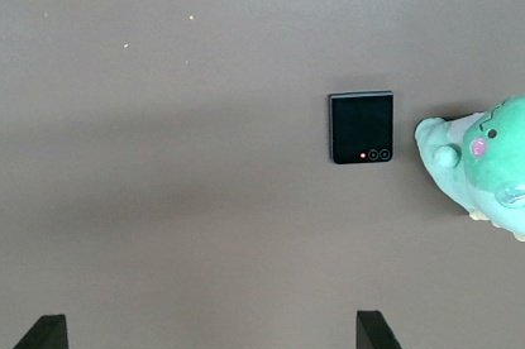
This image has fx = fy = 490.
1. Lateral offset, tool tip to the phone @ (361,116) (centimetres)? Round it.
Right by 15 cm.
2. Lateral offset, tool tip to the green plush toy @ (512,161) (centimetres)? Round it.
Right by 24 cm.
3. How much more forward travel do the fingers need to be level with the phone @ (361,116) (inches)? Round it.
16 in.
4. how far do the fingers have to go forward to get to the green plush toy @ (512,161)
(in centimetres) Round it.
26 cm.
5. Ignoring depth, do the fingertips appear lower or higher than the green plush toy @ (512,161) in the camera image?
Lower.
